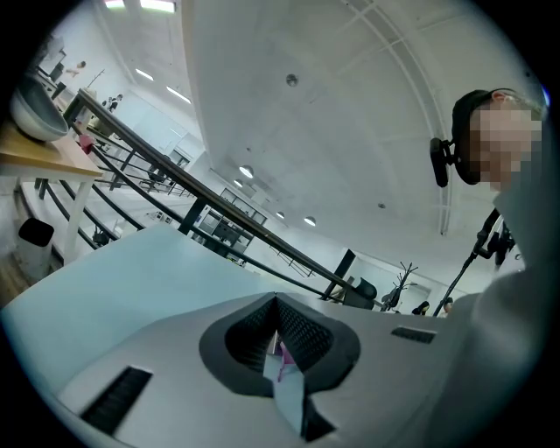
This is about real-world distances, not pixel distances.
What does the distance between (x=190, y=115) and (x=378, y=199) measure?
20.714 ft

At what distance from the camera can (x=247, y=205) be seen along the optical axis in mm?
6921

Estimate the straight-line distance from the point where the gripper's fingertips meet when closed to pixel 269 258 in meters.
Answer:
7.201

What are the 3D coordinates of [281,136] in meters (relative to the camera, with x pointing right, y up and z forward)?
(0.034, 2.264, 3.062)

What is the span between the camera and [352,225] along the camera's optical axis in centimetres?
443.3

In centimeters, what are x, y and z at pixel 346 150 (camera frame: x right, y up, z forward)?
(145.9, 162.5, 249.2)

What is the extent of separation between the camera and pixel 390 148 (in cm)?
186.8

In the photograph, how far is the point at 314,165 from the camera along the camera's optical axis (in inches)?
133.33

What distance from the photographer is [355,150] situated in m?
2.372

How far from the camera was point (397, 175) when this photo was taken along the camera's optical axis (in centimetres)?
218.8

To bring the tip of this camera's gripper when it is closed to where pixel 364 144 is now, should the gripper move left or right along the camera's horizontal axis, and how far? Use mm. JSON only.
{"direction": "right", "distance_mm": 1682}

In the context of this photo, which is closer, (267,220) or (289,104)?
(289,104)

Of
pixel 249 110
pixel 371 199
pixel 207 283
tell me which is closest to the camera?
pixel 207 283

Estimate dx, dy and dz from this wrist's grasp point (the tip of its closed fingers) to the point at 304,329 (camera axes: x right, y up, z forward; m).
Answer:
(0.007, -0.014, -0.039)

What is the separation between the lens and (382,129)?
169.9 cm

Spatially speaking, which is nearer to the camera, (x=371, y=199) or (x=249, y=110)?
(x=249, y=110)

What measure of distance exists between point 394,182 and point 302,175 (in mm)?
2533

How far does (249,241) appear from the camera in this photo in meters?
7.852

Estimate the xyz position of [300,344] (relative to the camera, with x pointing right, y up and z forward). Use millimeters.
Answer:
(14, -80, 70)

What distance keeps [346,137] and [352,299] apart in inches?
112.11

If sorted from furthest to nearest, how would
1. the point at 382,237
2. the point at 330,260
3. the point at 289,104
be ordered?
the point at 330,260 → the point at 382,237 → the point at 289,104

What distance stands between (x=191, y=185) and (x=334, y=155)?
3132 millimetres

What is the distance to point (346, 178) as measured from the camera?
3.135 m

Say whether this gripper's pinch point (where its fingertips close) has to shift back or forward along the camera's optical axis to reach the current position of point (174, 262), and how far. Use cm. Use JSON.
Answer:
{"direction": "forward", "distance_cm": 24.0}

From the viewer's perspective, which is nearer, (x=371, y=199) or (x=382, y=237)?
(x=371, y=199)

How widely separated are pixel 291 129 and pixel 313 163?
3.479ft

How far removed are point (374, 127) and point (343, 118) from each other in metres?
0.602
